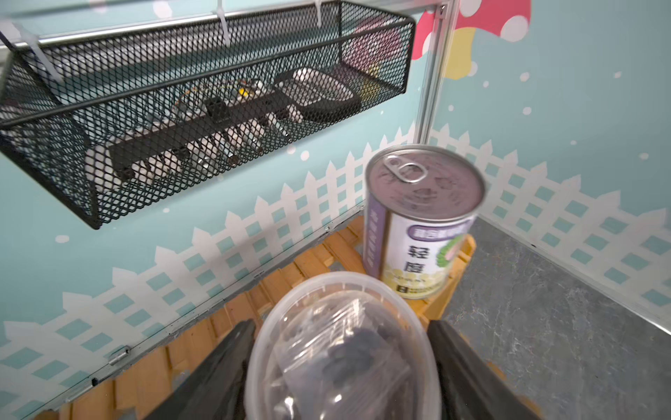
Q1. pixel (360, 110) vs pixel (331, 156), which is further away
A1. pixel (331, 156)

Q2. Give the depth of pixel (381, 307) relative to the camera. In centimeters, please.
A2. 9.5

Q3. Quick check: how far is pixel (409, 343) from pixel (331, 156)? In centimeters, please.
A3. 49.2

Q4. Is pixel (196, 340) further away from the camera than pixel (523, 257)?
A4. no

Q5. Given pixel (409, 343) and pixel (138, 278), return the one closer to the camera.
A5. pixel (409, 343)

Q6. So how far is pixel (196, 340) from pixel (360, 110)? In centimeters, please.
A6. 27.5

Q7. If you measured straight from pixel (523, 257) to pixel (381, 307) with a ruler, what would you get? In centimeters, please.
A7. 59.2

